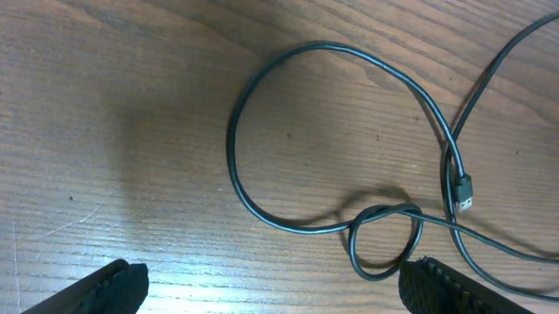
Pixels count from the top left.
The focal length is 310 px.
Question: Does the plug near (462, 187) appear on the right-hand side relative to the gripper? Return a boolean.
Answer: true

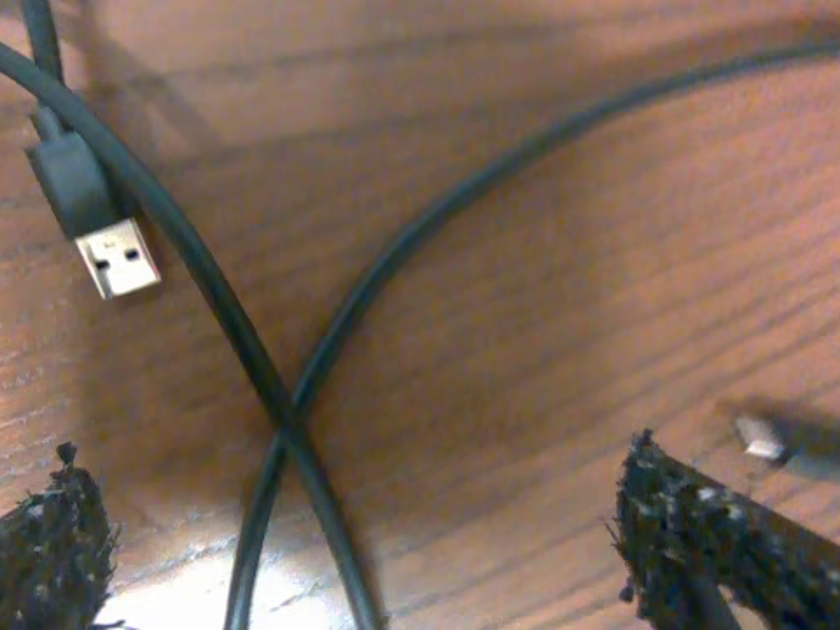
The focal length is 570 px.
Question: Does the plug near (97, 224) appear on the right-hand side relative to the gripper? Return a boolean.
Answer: false

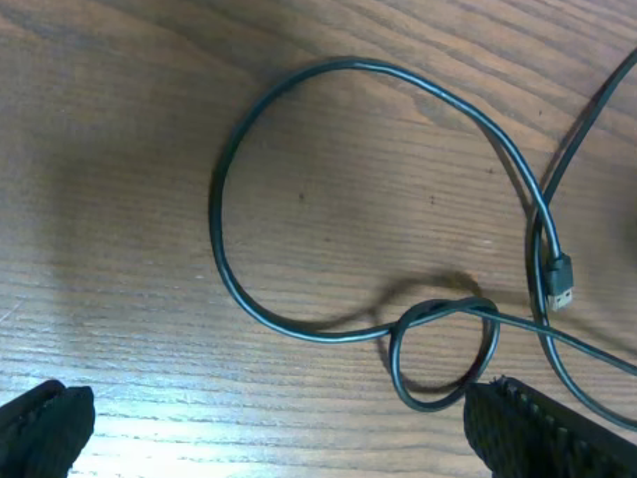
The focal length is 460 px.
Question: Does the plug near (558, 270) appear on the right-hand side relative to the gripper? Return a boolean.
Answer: true

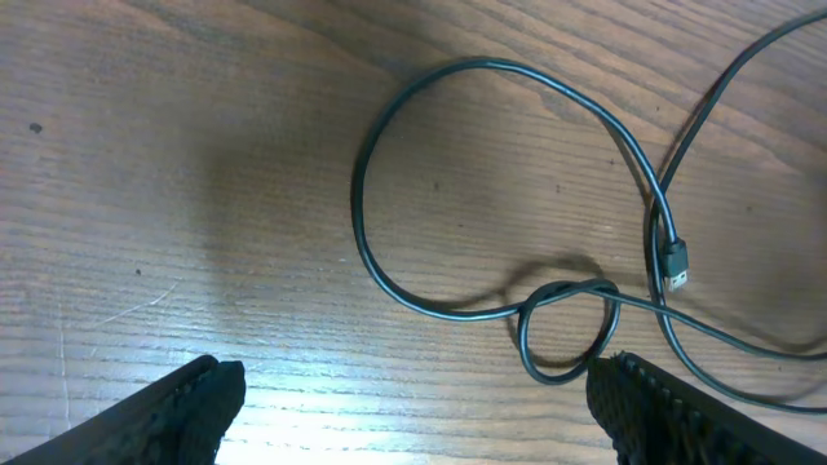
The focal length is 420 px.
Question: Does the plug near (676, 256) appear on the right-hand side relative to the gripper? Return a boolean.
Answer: true

